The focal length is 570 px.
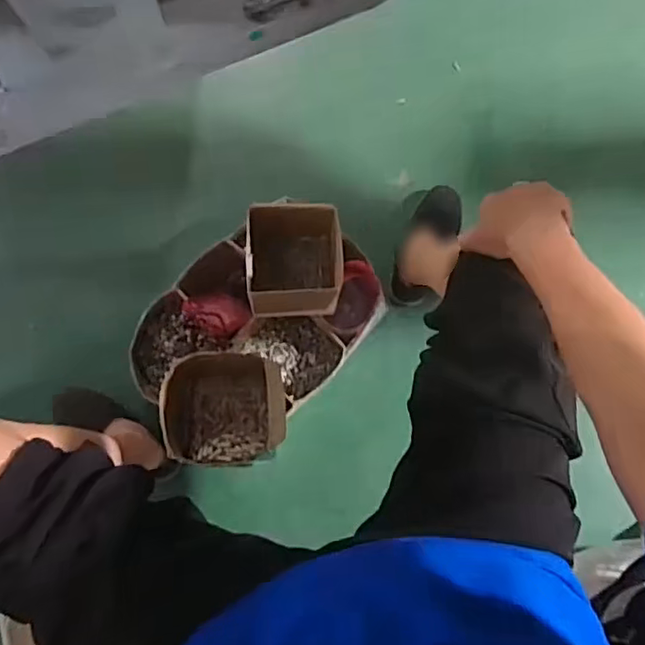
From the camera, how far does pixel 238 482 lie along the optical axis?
0.895m

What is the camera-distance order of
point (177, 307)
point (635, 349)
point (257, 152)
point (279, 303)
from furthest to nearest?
point (257, 152), point (177, 307), point (279, 303), point (635, 349)

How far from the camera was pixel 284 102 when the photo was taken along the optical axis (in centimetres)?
99.6

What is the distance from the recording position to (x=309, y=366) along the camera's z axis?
91.8cm

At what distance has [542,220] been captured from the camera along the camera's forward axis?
472 mm

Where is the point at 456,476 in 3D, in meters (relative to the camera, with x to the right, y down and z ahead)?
(0.116, 0.133, 0.497)

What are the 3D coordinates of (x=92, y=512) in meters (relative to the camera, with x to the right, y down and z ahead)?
(-0.200, 0.166, 0.498)

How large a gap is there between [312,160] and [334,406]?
443mm

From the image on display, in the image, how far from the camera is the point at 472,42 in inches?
55.11

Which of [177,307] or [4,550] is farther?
[177,307]

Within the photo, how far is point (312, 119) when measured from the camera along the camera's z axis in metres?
1.013

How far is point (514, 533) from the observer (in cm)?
48.4

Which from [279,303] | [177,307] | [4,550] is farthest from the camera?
[177,307]

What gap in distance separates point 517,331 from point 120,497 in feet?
1.310

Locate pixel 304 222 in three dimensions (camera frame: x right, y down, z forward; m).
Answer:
(-0.026, -0.141, 0.811)

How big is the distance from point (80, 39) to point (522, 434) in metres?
0.448

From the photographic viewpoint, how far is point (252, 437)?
820 mm

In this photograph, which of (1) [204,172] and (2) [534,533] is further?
(1) [204,172]

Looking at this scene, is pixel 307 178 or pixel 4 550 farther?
pixel 307 178

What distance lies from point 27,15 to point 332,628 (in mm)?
396

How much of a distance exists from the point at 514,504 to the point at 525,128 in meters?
0.855

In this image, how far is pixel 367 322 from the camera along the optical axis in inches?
34.71

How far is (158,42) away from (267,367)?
17.64 inches
